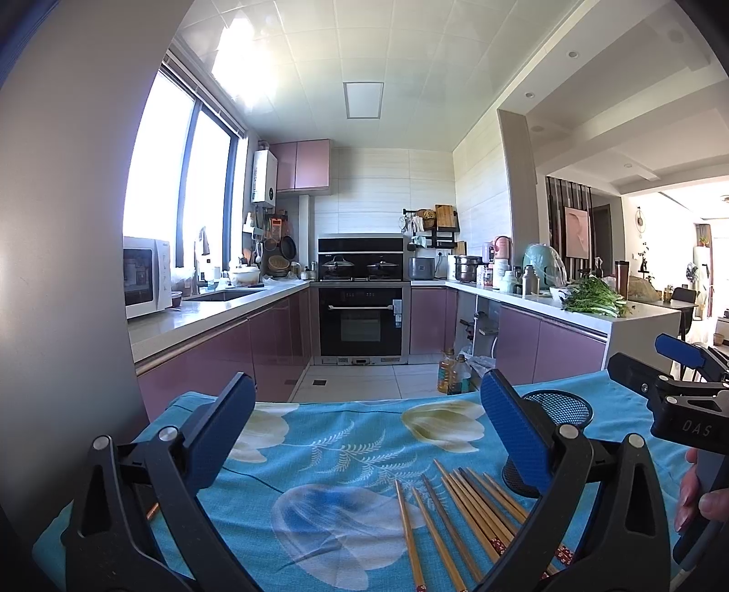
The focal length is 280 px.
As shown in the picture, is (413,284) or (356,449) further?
(413,284)

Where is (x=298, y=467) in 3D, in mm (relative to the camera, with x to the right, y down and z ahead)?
(-80, 202, 274)

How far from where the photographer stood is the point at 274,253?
9.111ft

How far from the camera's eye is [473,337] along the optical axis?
1.852m

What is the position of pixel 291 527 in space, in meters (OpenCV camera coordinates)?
(-0.070, 0.214, 0.184)

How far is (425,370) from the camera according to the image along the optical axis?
240.3 cm

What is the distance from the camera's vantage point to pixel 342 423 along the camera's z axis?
36.5 cm

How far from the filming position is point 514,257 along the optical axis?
179.0 centimetres

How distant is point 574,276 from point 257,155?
413.7 cm

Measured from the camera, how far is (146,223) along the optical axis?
1153mm

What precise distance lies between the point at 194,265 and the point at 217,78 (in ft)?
4.350

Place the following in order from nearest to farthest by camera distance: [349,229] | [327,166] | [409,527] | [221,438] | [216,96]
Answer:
[221,438]
[409,527]
[216,96]
[327,166]
[349,229]

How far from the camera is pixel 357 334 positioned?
2530 mm

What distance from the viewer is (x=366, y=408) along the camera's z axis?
1.324 ft

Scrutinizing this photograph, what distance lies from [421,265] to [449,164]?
135.2cm

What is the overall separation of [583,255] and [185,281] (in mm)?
4360

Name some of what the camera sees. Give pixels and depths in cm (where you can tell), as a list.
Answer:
- empty black mesh cup (558,410)
- blue flowered tablecloth (346,456): 29.9 cm

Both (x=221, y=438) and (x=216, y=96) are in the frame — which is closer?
(x=221, y=438)
